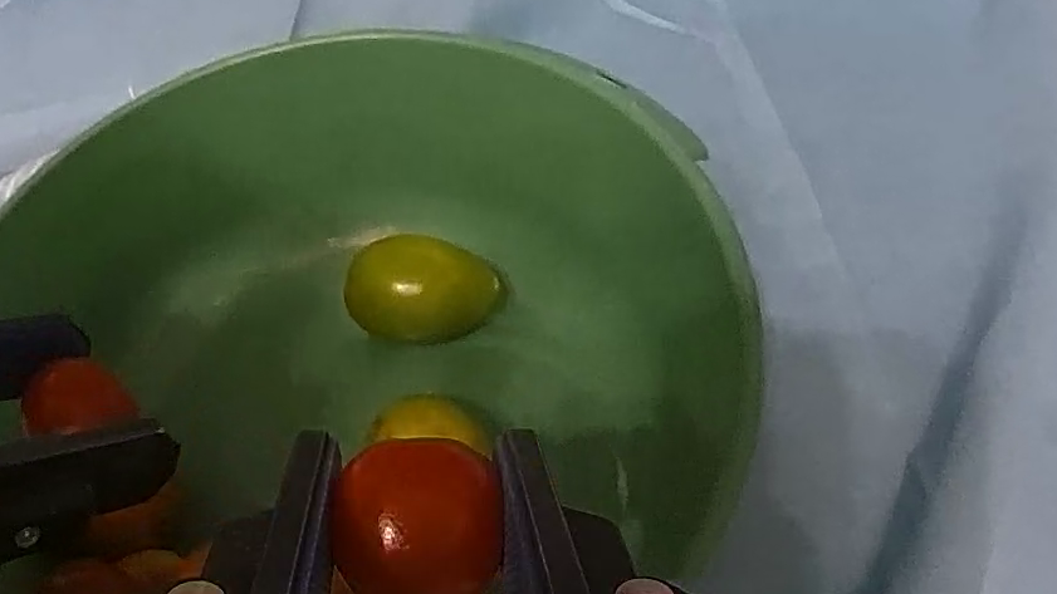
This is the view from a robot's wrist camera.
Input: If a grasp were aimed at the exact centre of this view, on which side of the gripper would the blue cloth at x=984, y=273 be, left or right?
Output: right
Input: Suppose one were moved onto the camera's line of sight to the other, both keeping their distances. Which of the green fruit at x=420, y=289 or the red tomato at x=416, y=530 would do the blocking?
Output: the red tomato
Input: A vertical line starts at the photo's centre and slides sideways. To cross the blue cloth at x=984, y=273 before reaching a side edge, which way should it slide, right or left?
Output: right
